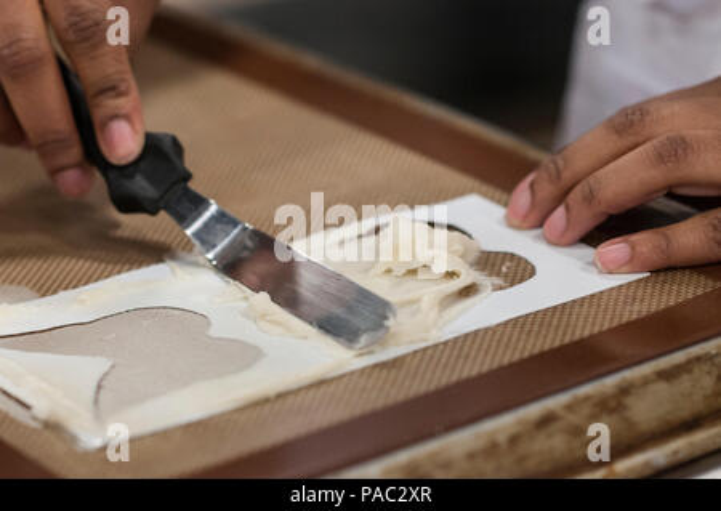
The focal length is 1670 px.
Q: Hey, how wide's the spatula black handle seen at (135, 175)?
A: approx. 1.0 inches
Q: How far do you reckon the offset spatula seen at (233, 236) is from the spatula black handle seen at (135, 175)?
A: approx. 1.5 inches
